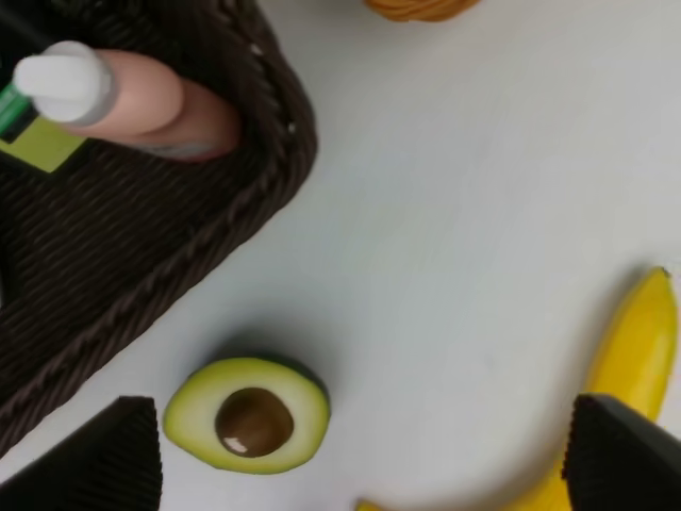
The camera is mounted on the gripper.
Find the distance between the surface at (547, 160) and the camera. Approximately 318 millimetres.
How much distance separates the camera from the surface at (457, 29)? I'd estimate 320 millimetres.
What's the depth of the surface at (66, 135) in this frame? I'd estimate 311 millimetres.
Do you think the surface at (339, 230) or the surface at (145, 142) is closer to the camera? Going with the surface at (145, 142).
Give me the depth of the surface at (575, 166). It's 316 millimetres away.
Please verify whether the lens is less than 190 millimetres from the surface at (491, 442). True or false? false
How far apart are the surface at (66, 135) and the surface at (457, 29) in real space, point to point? roughly 195 millimetres
